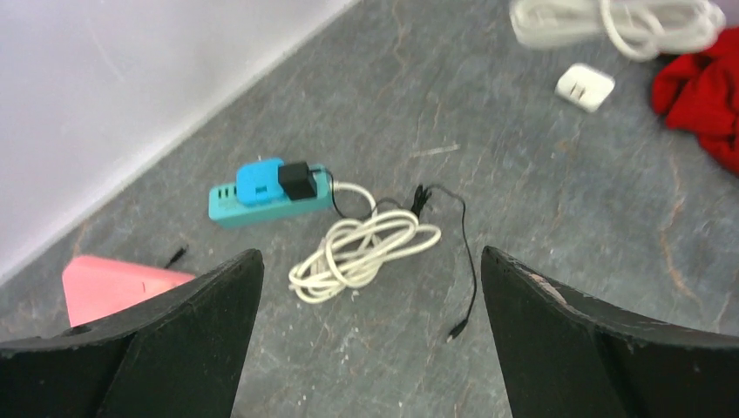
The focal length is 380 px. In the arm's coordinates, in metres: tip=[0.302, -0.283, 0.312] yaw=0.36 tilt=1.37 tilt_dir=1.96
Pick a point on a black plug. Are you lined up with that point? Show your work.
Black plug: pixel (298, 180)
Where the gripper would land if it went straight down: (410, 353)
Gap right in the picture ≈ -0.117 m
Gap up in the picture ≈ 0.179 m
Picture right, in the arm's axes = (cos(yaw), sin(yaw)) = (cos(0.36), sin(0.36)) = (0.936, 0.352)
Picture up, in the arm's axes = (-sin(yaw), cos(yaw)) = (-0.352, 0.936)
Move = gap right × picture right + gap up × picture up = -0.117 × (0.936, 0.352) + 0.179 × (-0.352, 0.936) = (-0.173, 0.126) m
New position = tip + move = (0.302, -0.283) + (-0.173, 0.126) = (0.129, -0.157) m
Length of the move = √((-0.173)² + 0.126²) = 0.214 m
Lined up (within 0.02 m)? 0.214 ≥ 0.02, so no
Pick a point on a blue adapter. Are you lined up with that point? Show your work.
Blue adapter: pixel (259, 180)
Where the gripper would land if it went straight down: (410, 353)
Gap right in the picture ≈ -0.179 m
Gap up in the picture ≈ 0.201 m
Picture right, in the arm's axes = (cos(yaw), sin(yaw)) = (cos(0.36), sin(0.36)) = (0.936, 0.352)
Picture up, in the arm's axes = (-sin(yaw), cos(yaw)) = (-0.352, 0.936)
Move = gap right × picture right + gap up × picture up = -0.179 × (0.936, 0.352) + 0.201 × (-0.352, 0.936) = (-0.238, 0.125) m
New position = tip + move = (0.302, -0.283) + (-0.238, 0.125) = (0.064, -0.158) m
Length of the move = √((-0.238)² + 0.125²) = 0.269 m
Lined up (within 0.02 m)? 0.269 ≥ 0.02, so no
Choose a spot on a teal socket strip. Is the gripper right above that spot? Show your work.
Teal socket strip: pixel (228, 205)
Where the gripper would land if it went straight down: (410, 353)
Gap right in the picture ≈ -0.224 m
Gap up in the picture ≈ 0.178 m
Picture right, in the arm's axes = (cos(yaw), sin(yaw)) = (cos(0.36), sin(0.36)) = (0.936, 0.352)
Picture up, in the arm's axes = (-sin(yaw), cos(yaw)) = (-0.352, 0.936)
Move = gap right × picture right + gap up × picture up = -0.224 × (0.936, 0.352) + 0.178 × (-0.352, 0.936) = (-0.272, 0.088) m
New position = tip + move = (0.302, -0.283) + (-0.272, 0.088) = (0.030, -0.195) m
Length of the move = √((-0.272)² + 0.088²) = 0.286 m
Lined up (within 0.02 m)? 0.286 ≥ 0.02, so no
